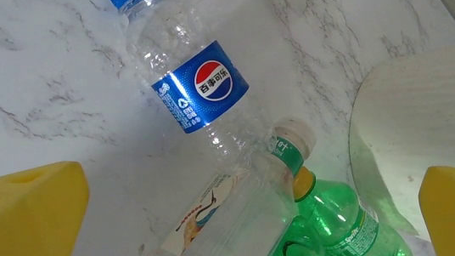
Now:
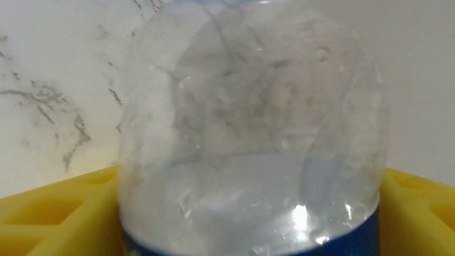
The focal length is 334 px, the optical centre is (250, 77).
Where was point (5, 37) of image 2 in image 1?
[90, 31]
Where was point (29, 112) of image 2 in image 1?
[102, 57]
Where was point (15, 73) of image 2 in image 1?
[96, 43]
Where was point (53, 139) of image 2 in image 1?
[112, 66]
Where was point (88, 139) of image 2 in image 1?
[124, 65]
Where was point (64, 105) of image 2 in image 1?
[113, 53]
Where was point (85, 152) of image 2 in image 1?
[124, 70]
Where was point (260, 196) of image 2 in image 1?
[191, 51]
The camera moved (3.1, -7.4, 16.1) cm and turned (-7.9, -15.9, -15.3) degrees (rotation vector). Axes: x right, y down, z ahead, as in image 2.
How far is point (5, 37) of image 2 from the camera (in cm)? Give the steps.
Same point in image 1: (90, 31)
Lens distortion: small
Without the rotation = (90, 31) rotated by (7.9, 15.9, 15.3) degrees = (211, -38)
Disparity in x = 211 - 5 = 206 px
Pixels from centre = 211 - 250 = -39 px
Depth = (focal length · move right - pixels from centre · move ahead) / disparity = (334 · 3.1 - (-39) · 16.1) / 206 = (1035.4 - (-627.9)) / 206 = 1663.3 / 206 = 8.1 cm
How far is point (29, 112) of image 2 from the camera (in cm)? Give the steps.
Same point in image 1: (102, 57)
Lens distortion: small
Without the rotation = (102, 57) rotated by (7.9, 15.9, 15.3) degrees = (216, -11)
Disparity in x = 216 - 29 = 187 px
Pixels from centre = 216 - 250 = -34 px
Depth = (focal length · move right - pixels from centre · move ahead) / disparity = (334 · 3.1 - (-34) · 16.1) / 187 = (1035.4 - (-547.4)) / 187 = 1582.8 / 187 = 8.5 cm
